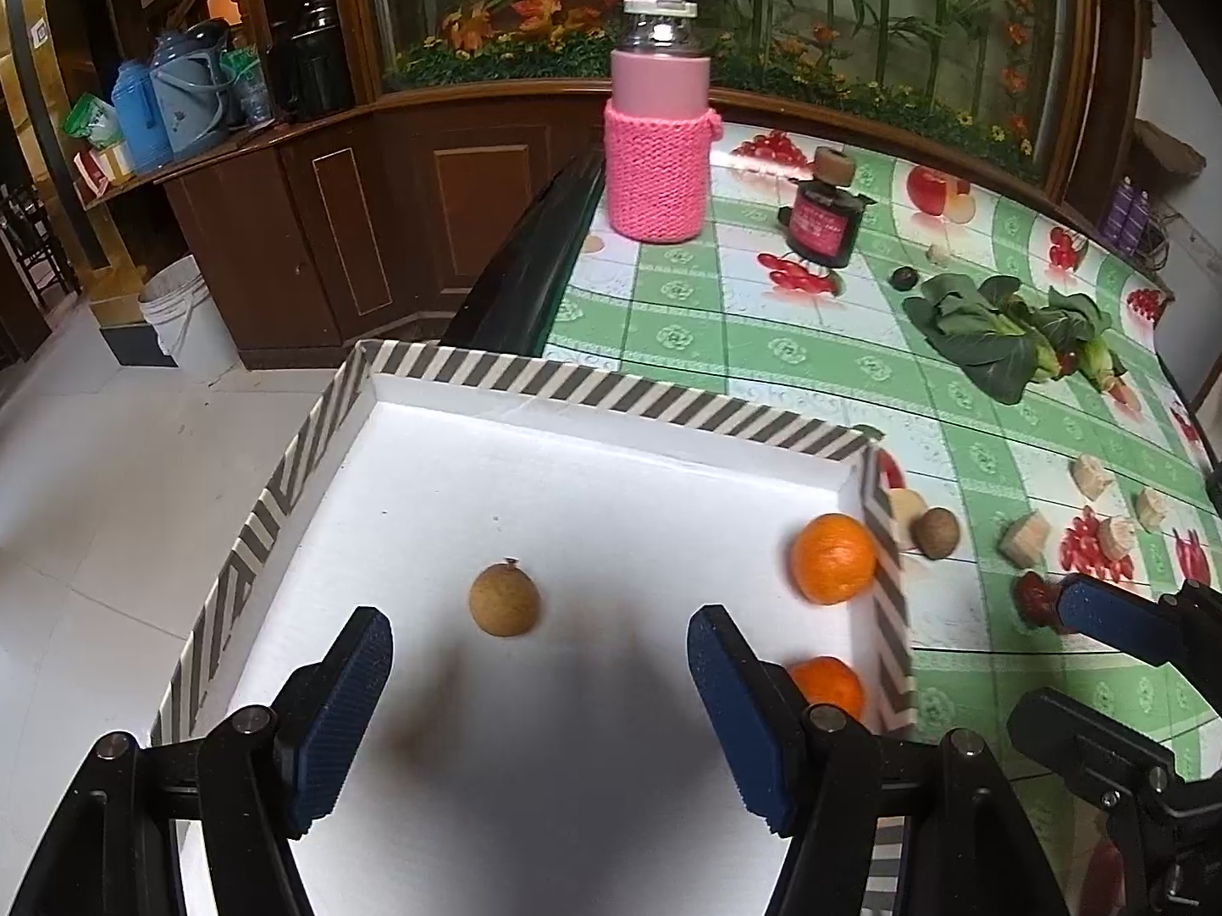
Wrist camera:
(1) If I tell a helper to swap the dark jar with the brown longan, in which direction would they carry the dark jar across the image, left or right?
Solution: left
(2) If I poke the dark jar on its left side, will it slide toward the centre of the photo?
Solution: no
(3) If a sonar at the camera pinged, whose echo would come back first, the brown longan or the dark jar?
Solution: the brown longan
